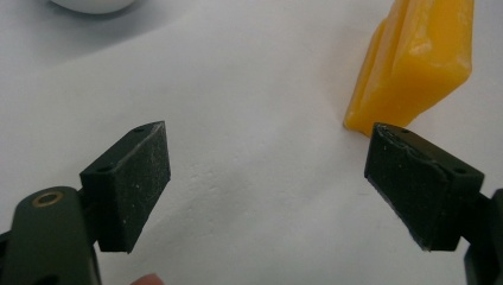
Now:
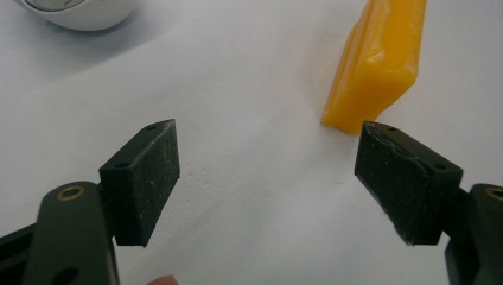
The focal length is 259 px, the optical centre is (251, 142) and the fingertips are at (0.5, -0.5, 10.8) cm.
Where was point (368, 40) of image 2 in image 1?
[409, 30]
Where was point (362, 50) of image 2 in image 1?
[400, 42]
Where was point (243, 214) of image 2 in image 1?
[252, 224]
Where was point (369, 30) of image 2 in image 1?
[409, 20]
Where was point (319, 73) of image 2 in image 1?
[341, 71]
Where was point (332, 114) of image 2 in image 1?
[358, 116]
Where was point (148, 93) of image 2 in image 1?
[153, 85]
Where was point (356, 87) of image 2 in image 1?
[393, 84]
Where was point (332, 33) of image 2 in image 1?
[356, 30]
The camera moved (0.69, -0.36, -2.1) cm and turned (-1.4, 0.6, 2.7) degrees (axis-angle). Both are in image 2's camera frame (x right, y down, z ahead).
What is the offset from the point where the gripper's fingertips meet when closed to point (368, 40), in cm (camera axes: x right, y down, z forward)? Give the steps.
In image 1: (409, 30)
Lens distortion: small
Corrected for the turn = (409, 30) rotated by (1.4, -0.6, -2.7) degrees = (401, 16)
Disparity in x = 401 - 368 = 33 px
Pixels from centre = 401 - 251 = 150 px
Depth = (focal length * move right - pixels from centre * move ahead) / disparity = (259 * 0.69 - 150 * (-2.1)) / 33 = (178.71 - (-315)) / 33 = 493.71 / 33 = 15.0 cm
Right of the camera = (x - centre x) * depth / focal length = (368 - 251) * 15.0 / 259 = 6.8 cm
Down from the camera = (y - centre y) * depth / focal length = (40 - 142) * 15.0 / 259 = -5.9 cm
Offset = (right, down, depth) - fingertips = (6.8, -5.9, 15.0) - (0.5, -0.5, 10.8) = (6.3, -5.4, 4.2) cm
Is that point where the fingertips would close? no
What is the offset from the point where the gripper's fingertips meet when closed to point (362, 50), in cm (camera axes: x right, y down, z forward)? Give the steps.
In image 1: (400, 42)
Lens distortion: small
Corrected for the turn = (400, 42) rotated by (1.4, -0.6, -2.7) degrees = (393, 28)
Disparity in x = 393 - 362 = 31 px
Pixels from centre = 393 - 251 = 142 px
Depth = (focal length * move right - pixels from centre * move ahead) / disparity = (259 * 0.69 - 142 * (-2.1)) / 31 = (178.71 - (-298.2)) / 31 = 476.91 / 31 = 15.4 cm
Right of the camera = (x - centre x) * depth / focal length = (362 - 251) * 15.4 / 259 = 6.6 cm
Down from the camera = (y - centre y) * depth / focal length = (50 - 142) * 15.4 / 259 = -5.5 cm
Offset = (right, down, depth) - fingertips = (6.6, -5.5, 15.4) - (0.5, -0.5, 10.8) = (6.1, -5.0, 4.6) cm
Is that point where the fingertips would close? no
